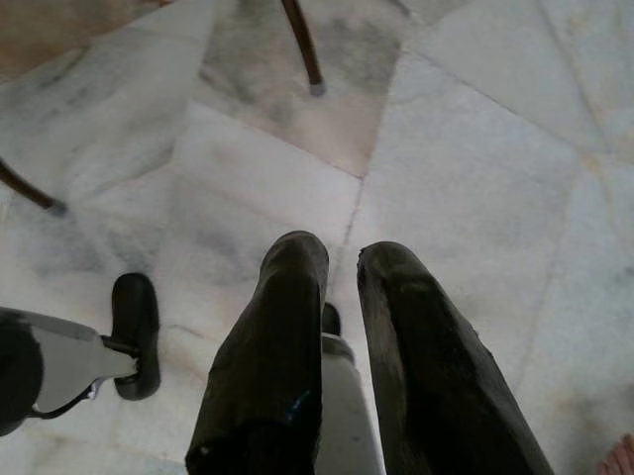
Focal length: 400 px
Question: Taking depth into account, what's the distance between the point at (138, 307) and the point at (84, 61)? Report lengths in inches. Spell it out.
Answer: Seventeen inches.

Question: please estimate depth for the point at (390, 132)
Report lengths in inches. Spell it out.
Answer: Twenty-six inches.

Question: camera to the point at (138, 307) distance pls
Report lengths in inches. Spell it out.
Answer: Twenty-five inches.

